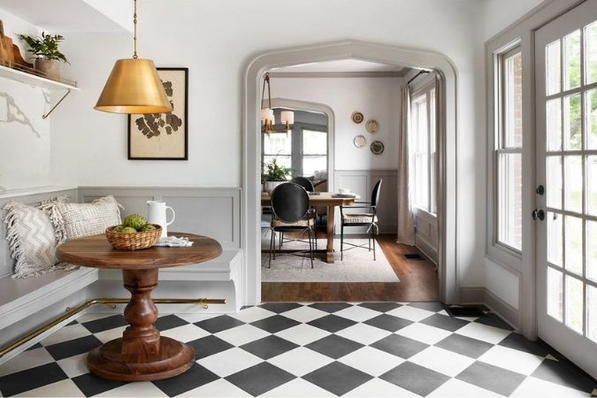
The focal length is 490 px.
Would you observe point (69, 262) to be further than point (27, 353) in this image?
No

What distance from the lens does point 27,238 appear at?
353cm

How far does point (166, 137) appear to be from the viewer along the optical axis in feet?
14.4

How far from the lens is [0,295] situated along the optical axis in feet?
9.83

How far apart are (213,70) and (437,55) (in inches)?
77.2

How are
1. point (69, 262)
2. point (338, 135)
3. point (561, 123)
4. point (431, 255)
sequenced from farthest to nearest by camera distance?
point (338, 135) > point (431, 255) > point (561, 123) > point (69, 262)

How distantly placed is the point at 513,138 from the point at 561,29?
1.05 metres

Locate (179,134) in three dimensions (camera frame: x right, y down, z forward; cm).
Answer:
(-105, -57, 437)

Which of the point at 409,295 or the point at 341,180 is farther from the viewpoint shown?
the point at 341,180

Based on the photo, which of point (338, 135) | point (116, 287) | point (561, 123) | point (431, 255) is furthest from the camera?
point (338, 135)

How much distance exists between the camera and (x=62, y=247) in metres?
2.89

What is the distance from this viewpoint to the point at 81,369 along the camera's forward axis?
3.00 m

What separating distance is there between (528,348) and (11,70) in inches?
160

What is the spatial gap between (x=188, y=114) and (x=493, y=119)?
262 cm

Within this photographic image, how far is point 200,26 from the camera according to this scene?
430 centimetres

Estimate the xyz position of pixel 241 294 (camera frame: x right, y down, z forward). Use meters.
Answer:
(-0.50, 0.83, 4.31)

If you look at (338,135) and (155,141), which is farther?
(338,135)

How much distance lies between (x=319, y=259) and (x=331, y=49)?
119 inches

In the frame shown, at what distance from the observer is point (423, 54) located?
14.2ft

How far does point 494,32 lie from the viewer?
405cm

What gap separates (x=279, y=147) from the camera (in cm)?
1159

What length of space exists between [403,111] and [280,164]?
4.26m

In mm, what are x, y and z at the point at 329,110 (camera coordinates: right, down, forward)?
(532, -1528, 8508)
